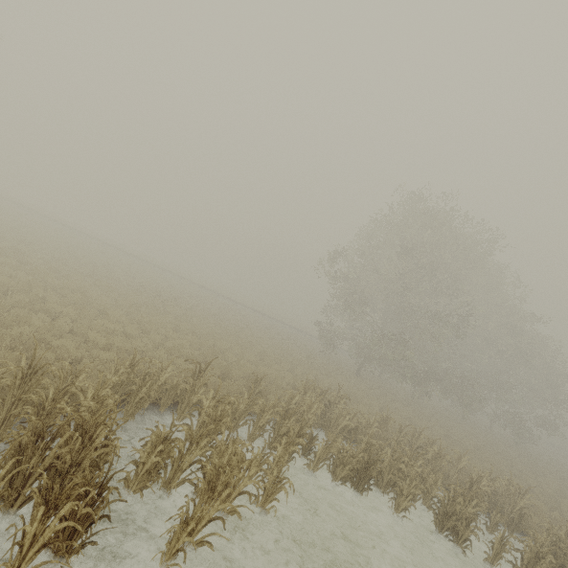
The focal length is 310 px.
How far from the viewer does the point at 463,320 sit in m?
22.5

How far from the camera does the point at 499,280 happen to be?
97.2ft

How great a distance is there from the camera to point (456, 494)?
979cm

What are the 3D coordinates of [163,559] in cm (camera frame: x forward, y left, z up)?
(497, 199, -455)

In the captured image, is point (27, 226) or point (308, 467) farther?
point (27, 226)

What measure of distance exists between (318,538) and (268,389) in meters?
6.55

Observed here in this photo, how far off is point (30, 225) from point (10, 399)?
1142 inches

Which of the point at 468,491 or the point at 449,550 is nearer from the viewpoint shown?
the point at 449,550

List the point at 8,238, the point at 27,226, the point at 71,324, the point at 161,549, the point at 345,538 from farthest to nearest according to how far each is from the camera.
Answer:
the point at 27,226 > the point at 8,238 > the point at 71,324 > the point at 345,538 > the point at 161,549

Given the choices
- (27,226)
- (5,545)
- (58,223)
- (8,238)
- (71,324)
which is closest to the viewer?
(5,545)

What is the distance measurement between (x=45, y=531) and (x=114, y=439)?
1.37m

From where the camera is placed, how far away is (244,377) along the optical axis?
1470 centimetres

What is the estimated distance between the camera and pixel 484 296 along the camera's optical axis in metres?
28.3

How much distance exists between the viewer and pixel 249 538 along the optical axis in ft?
21.8

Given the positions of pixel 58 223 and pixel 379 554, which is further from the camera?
pixel 58 223

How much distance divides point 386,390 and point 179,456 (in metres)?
25.1

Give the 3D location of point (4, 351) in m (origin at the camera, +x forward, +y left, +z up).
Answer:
(7.91, 7.38, -1.78)

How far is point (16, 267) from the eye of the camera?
14212 mm

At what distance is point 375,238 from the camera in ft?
104

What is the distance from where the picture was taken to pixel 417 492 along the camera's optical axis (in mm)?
9999

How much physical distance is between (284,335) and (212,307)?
8.54 meters
